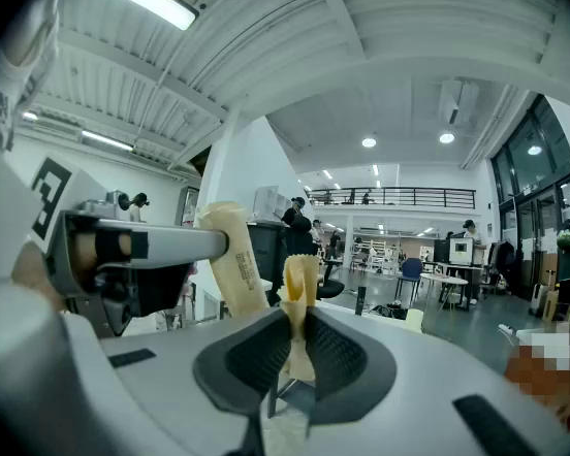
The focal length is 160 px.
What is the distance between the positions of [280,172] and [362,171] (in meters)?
5.748

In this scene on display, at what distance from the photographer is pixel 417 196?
4.758m

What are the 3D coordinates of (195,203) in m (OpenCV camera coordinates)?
(-1.804, -0.488, 2.947)

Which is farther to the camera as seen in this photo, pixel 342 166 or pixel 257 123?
pixel 342 166

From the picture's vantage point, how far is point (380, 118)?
4335 mm

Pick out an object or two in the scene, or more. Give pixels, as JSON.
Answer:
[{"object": "yellowish wrapped toothbrush", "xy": [301, 275]}]

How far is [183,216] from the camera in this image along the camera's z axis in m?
2.864

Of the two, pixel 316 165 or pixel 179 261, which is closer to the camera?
pixel 179 261

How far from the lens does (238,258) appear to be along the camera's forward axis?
0.465 feet

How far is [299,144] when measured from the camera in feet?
23.422

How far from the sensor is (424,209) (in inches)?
173.11

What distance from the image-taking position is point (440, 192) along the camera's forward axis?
4200mm

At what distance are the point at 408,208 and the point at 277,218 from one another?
5.093m

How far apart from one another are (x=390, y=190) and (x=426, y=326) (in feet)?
20.444

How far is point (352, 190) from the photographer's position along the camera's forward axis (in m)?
6.635

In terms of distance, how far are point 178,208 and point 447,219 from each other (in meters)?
8.215

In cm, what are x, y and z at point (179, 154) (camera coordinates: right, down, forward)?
(-233.8, -159.8, 293.4)

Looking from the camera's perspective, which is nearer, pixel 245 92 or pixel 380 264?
pixel 245 92
